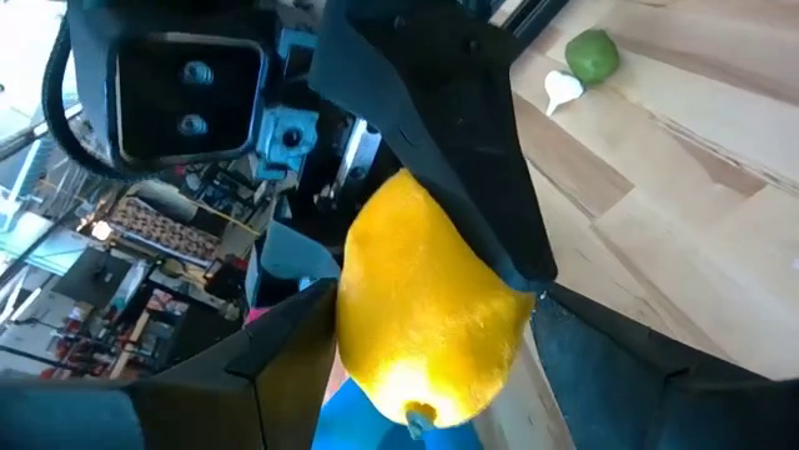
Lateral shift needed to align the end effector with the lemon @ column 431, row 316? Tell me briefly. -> 0.5 centimetres to the left, approximately.
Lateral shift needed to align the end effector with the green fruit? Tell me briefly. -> 15.9 centimetres to the right, approximately.
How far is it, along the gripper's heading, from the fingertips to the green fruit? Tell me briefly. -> 29.5 centimetres along the approach axis.
